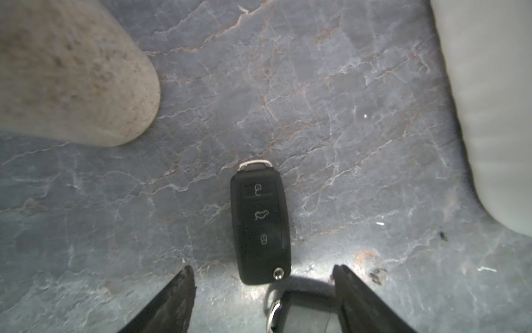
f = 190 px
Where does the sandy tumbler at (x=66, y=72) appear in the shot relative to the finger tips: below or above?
Above
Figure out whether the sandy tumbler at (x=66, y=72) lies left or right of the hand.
Left
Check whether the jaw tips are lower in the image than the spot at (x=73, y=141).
Yes
